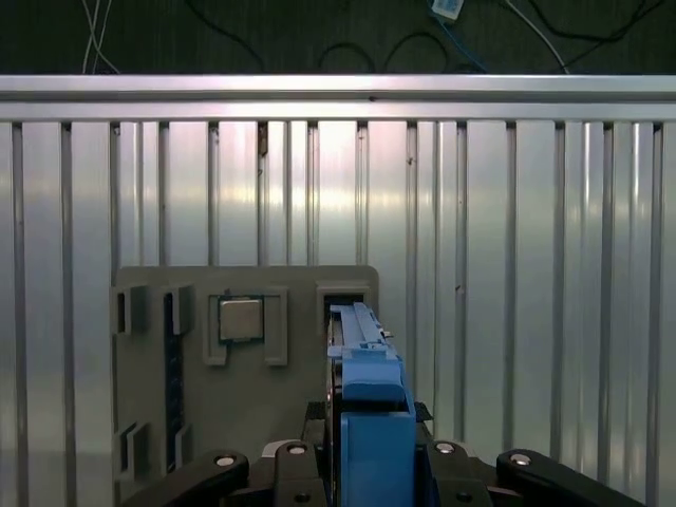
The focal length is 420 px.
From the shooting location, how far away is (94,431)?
34.0 centimetres

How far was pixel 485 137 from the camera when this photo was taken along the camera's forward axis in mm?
335

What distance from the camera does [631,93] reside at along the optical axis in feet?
1.088

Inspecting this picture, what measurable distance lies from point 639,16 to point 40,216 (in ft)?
4.971

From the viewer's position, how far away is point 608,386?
338 millimetres

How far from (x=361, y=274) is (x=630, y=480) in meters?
0.279

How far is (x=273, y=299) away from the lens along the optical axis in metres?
0.323

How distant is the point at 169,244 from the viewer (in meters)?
0.340

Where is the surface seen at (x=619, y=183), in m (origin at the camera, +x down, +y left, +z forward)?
(-0.062, -0.229, 0.335)

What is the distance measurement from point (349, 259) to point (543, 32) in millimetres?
1190

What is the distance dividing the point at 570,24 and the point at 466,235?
3.880ft

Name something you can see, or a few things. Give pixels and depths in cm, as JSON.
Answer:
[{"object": "grey holder", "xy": [148, 401], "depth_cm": 33.2}, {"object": "square chip", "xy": [242, 320], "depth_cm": 32.1}, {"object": "disk", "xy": [368, 370], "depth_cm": 12.4}, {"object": "slatted worktop", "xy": [529, 264], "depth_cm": 33.7}]

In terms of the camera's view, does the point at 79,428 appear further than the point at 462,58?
No

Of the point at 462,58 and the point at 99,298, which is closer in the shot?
the point at 99,298

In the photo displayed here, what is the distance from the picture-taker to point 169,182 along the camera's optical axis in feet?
1.107

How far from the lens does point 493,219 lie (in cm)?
33.6

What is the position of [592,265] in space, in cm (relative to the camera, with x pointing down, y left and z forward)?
(0.5, -20.7, 33.7)
